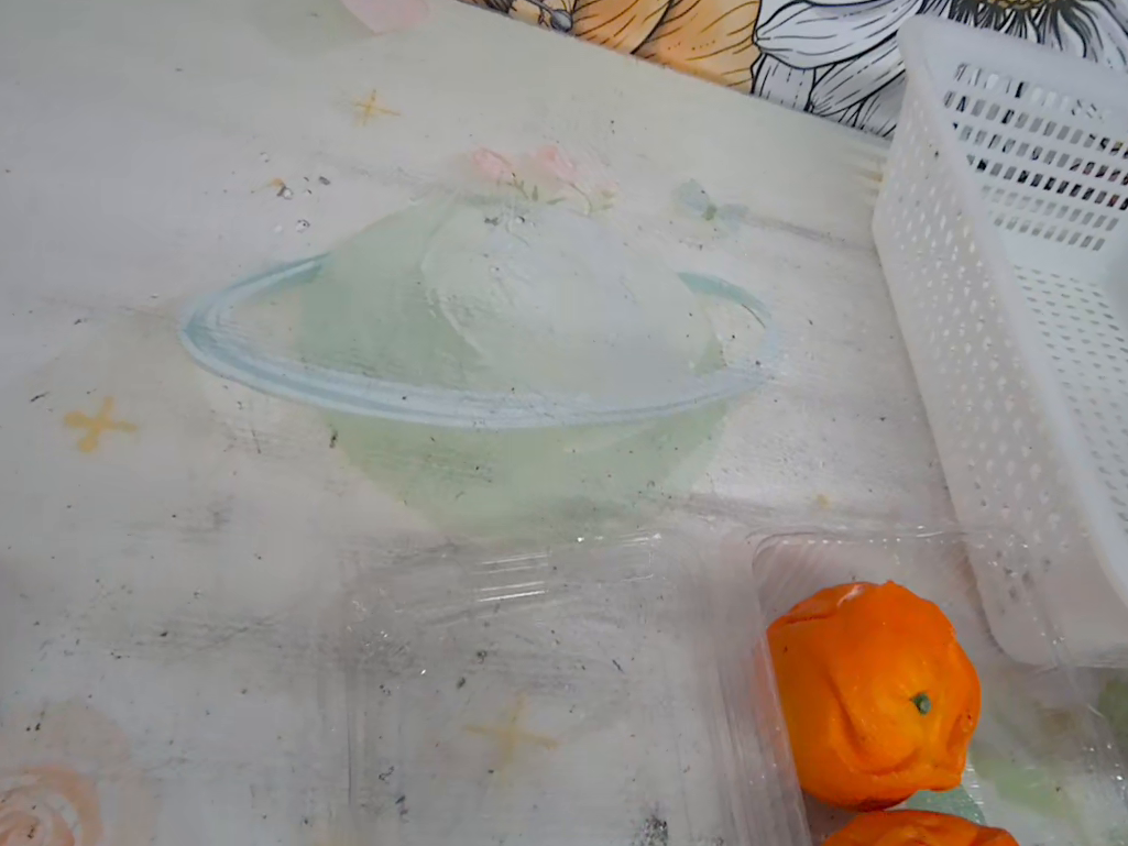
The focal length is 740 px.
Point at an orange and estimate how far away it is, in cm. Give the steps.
Position in the image: (873, 667)
Edges: (785, 713), (975, 672)
Span in the image = √((975 - 785)² + (713 - 672)²) = 194 px
Actual span ≈ 6.5 cm
Distance from the camera = focal length · actual span / span in the image = 740 · 6.5 / 194 = 24.8 cm
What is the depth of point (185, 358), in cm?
28.8
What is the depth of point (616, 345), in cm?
35.5
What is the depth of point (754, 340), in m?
0.39
